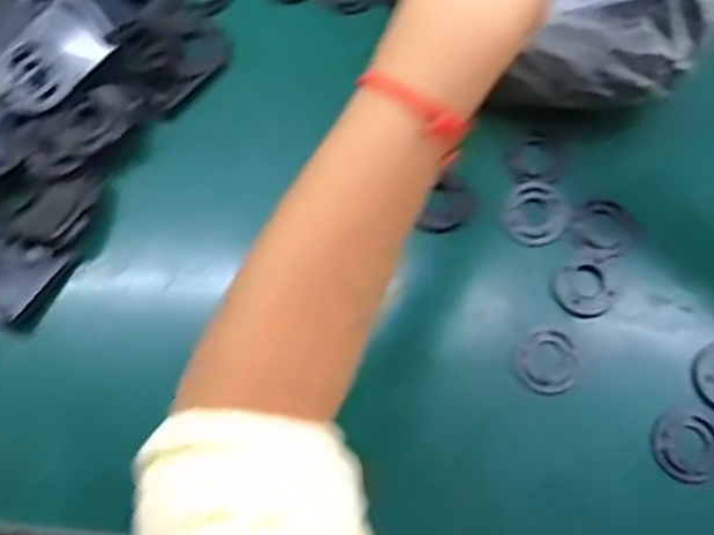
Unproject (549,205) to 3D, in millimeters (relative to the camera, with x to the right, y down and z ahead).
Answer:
(133, -43, 505)

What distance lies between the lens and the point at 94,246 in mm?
525

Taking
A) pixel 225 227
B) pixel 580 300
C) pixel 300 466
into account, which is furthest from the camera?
pixel 225 227

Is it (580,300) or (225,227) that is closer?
(580,300)

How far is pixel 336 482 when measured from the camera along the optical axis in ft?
1.005

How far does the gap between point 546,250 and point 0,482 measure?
375mm

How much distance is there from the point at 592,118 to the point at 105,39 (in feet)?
1.113

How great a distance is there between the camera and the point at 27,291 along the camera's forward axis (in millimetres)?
504

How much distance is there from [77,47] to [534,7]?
342 millimetres

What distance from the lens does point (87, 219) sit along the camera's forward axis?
52.6 cm

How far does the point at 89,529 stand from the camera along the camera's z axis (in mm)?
476

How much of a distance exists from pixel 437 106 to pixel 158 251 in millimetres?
306

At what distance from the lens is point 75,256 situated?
52.1cm

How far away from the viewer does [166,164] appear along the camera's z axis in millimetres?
552

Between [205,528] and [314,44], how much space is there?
0.408 metres

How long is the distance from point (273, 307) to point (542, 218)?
0.827ft

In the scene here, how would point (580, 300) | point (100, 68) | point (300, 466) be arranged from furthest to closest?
point (100, 68)
point (580, 300)
point (300, 466)

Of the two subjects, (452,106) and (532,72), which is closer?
(452,106)

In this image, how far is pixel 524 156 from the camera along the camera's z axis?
51.3 cm

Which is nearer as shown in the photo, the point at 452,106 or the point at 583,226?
the point at 452,106

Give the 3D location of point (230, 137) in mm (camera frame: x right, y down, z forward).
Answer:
(-96, -99, 577)

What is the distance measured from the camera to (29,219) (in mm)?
520

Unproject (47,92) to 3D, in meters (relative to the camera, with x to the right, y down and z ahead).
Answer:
(-0.207, -0.118, 0.521)
